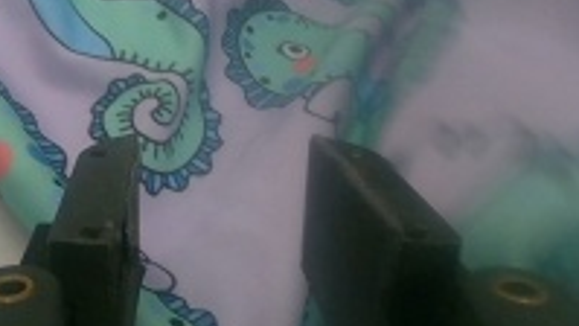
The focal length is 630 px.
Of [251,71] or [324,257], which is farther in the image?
[251,71]

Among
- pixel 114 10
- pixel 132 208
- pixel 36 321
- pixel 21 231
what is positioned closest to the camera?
pixel 36 321

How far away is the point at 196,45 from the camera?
16.9cm

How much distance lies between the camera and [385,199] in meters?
0.089

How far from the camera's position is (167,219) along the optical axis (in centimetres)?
13.4

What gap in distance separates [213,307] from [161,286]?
0.014 metres

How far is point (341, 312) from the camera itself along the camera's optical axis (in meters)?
0.093

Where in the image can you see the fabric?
[417,18]

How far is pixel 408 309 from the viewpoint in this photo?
82 mm

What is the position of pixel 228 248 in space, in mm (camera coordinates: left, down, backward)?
(13, 18, -134)

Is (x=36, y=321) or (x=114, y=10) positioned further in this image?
(x=114, y=10)

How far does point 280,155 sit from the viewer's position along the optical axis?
0.161m

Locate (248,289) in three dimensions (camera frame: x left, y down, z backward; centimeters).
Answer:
(0.9, 2.6, -12.8)

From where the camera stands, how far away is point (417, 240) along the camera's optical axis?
3.18 inches

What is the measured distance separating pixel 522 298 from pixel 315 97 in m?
0.105

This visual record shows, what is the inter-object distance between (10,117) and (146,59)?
4.1 centimetres

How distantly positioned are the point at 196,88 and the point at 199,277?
5.7 centimetres

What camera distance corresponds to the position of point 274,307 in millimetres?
125
